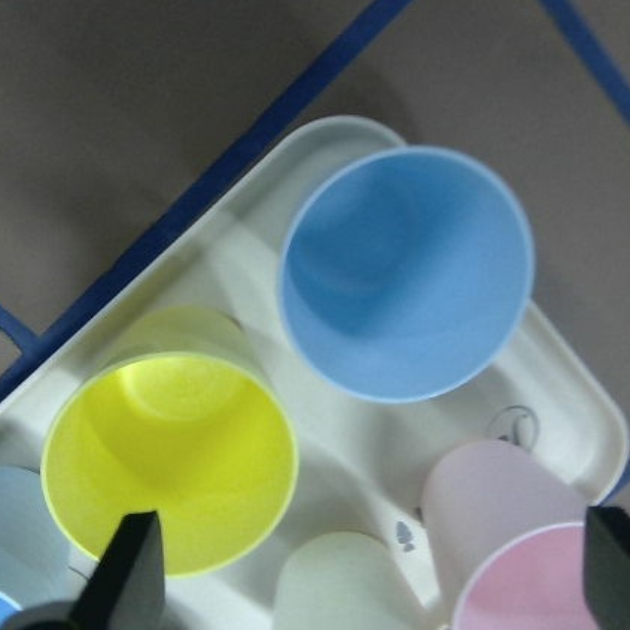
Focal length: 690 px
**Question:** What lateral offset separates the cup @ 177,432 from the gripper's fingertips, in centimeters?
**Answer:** 6.5cm to the left.

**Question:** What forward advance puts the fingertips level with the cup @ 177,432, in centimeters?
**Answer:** 9.7cm.

